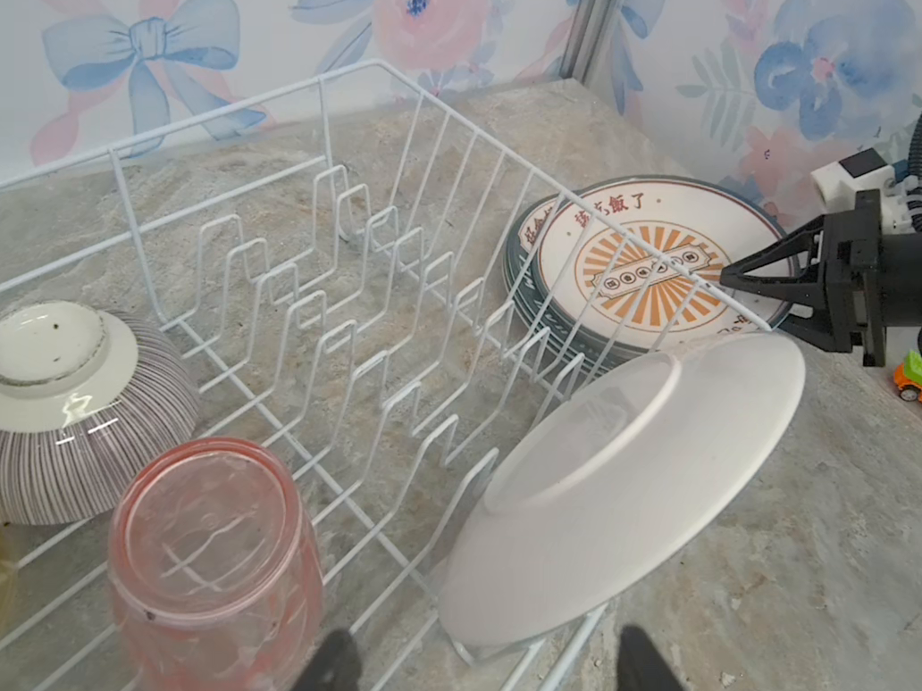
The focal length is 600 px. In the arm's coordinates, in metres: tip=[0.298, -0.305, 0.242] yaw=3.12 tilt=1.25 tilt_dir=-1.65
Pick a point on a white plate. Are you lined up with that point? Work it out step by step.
White plate: pixel (640, 459)
Spot straight below the gripper: below the image
Gap right in the image: about 0.076 m
Gap up in the image: about 0.092 m
Image right, in the arm's axes = (cos(yaw), sin(yaw)) = (cos(3.12), sin(3.12)) = (-1.000, 0.022)
Image up, in the arm's axes = (-sin(yaw), cos(yaw)) = (-0.022, -1.000)
Move = gap right * image right + gap up * image up = 0.076 * (-1.000, 0.022) + 0.092 * (-0.022, -1.000) = (-0.078, -0.090) m
Goal = tip + move = (0.298, -0.305) + (-0.078, -0.090) = (0.220, -0.395) m
Distance to move = sqrt((-0.078)^2 + (-0.090)^2) = 0.119 m
Lined up (within 0.02 m)? 0.119 >= 0.02, so no
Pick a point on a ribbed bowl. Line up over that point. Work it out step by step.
Ribbed bowl: pixel (45, 477)
Spot straight below the gripper: below the image
Gap right in the image: about -0.160 m
Gap up in the image: about 0.110 m
Image right, in the arm's axes = (cos(yaw), sin(yaw)) = (cos(3.12), sin(3.12)) = (-1.000, 0.022)
Image up, in the arm's axes = (-sin(yaw), cos(yaw)) = (-0.022, -1.000)
Move = gap right * image right + gap up * image up = -0.160 * (-1.000, 0.022) + 0.110 * (-0.022, -1.000) = (0.158, -0.114) m
Goal = tip + move = (0.298, -0.305) + (0.158, -0.114) = (0.456, -0.419) m
Distance to move = sqrt(0.158^2 + (-0.114)^2) = 0.195 m
Lined up already (within 0.02 m)? 0.195 >= 0.02, so no
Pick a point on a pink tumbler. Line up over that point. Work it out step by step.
Pink tumbler: pixel (211, 544)
Spot straight below the gripper: below the image
Gap right in the image: about -0.072 m
Gap up in the image: about 0.065 m
Image right, in the arm's axes = (cos(yaw), sin(yaw)) = (cos(3.12), sin(3.12)) = (-1.000, 0.022)
Image up, in the arm's axes = (-sin(yaw), cos(yaw)) = (-0.022, -1.000)
Move = gap right * image right + gap up * image up = -0.072 * (-1.000, 0.022) + 0.065 * (-0.022, -1.000) = (0.071, -0.067) m
Goal = tip + move = (0.298, -0.305) + (0.071, -0.067) = (0.369, -0.372) m
Distance to move = sqrt(0.071^2 + (-0.067)^2) = 0.098 m
Lined up already (within 0.02 m)? 0.098 >= 0.02, so no
